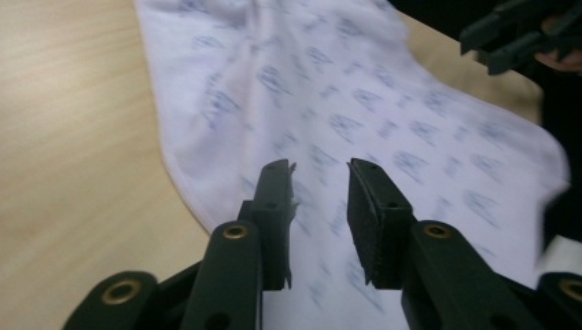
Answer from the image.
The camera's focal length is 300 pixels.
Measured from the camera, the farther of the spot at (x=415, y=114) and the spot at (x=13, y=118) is the spot at (x=415, y=114).
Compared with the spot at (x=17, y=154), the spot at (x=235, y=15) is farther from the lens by 5.4 inches.
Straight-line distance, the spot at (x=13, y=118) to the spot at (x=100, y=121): 1.8 inches.
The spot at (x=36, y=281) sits 5.3 inches from the camera.
